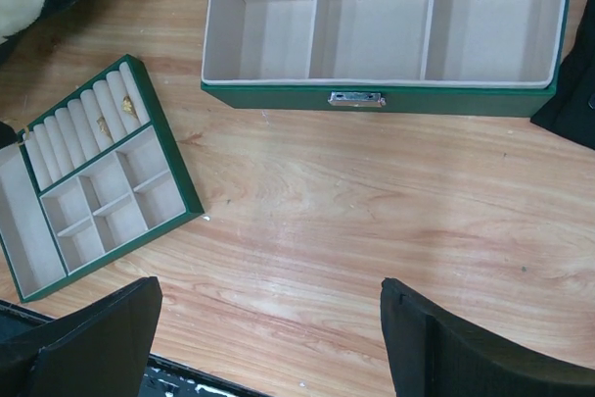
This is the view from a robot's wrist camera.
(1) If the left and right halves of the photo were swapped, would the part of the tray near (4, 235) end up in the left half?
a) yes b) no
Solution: b
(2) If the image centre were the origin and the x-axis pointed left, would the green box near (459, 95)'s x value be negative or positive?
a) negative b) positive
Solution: a
